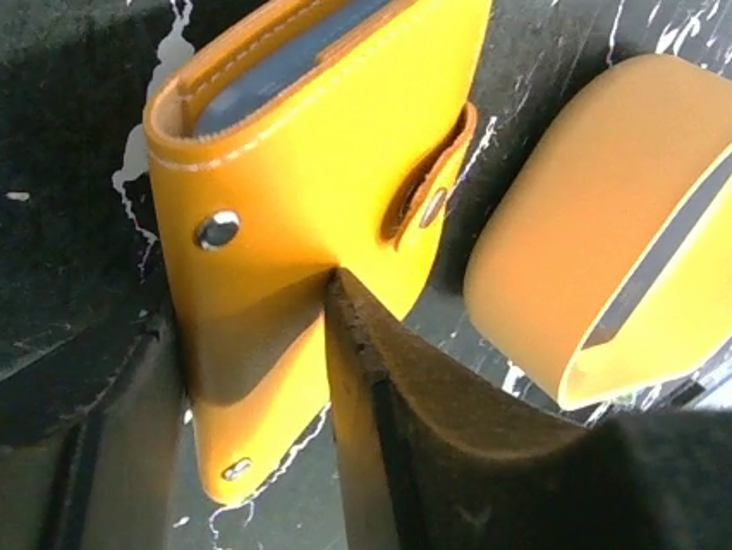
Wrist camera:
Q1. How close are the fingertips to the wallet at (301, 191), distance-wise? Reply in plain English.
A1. Distance is 42 mm.

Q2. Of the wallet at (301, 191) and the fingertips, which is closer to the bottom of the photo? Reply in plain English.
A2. The fingertips are closer to the bottom edge than the wallet at (301, 191).

